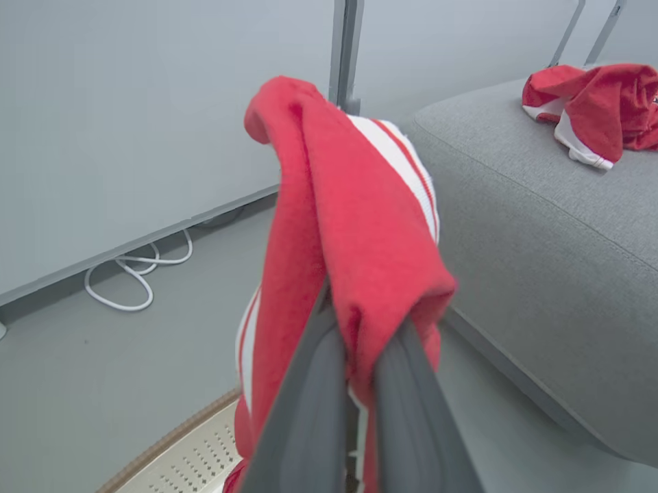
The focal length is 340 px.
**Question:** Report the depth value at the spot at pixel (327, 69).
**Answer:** Roughly 658 millimetres.

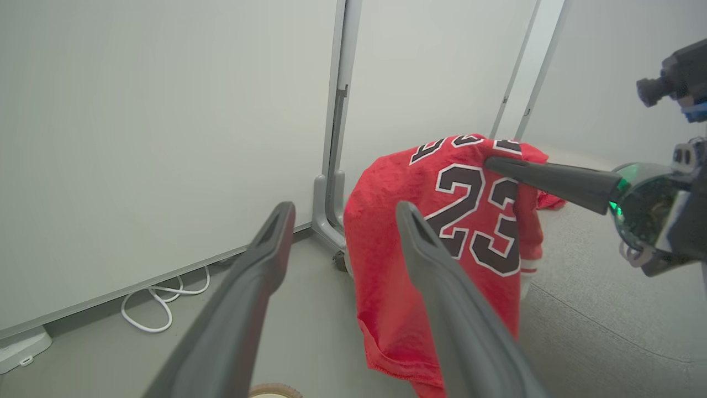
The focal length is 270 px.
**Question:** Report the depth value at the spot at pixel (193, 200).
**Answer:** Roughly 586 millimetres.

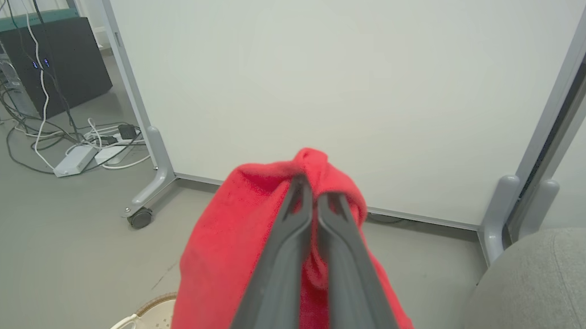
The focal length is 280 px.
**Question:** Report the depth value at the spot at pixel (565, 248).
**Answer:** Roughly 295 millimetres.

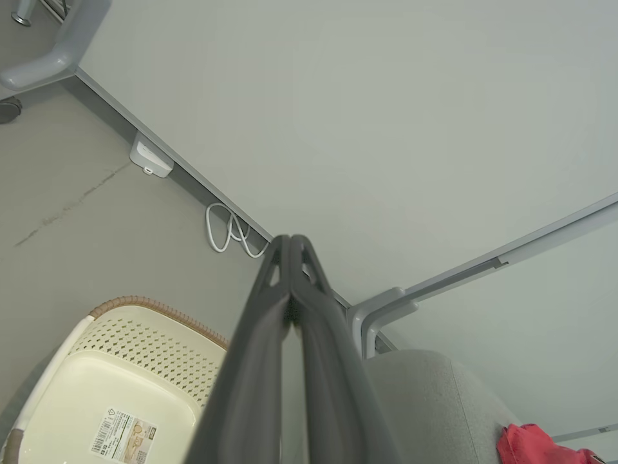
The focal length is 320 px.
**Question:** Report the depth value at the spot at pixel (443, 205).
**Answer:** Roughly 725 millimetres.

